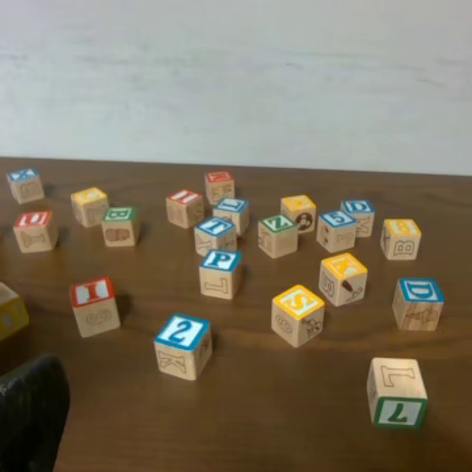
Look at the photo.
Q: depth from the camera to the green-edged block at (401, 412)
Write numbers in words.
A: Twenty-six centimetres
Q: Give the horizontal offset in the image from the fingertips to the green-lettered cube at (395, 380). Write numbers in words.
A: Seven centimetres right
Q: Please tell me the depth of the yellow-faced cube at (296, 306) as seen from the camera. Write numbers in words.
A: Thirty-one centimetres
